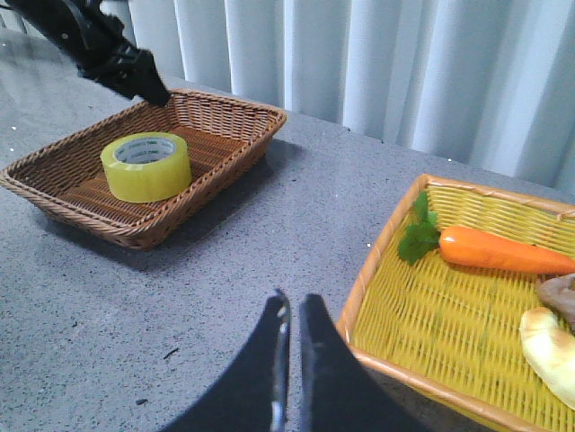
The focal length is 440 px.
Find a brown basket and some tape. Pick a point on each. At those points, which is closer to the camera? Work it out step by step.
Brown basket: pixel (228, 132), depth ~ 71.7 cm
Tape: pixel (128, 164), depth ~ 55.6 cm
Depths: 55.6 < 71.7
Closer: tape
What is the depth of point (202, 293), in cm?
46.2
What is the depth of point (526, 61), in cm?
59.1
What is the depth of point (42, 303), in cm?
45.2
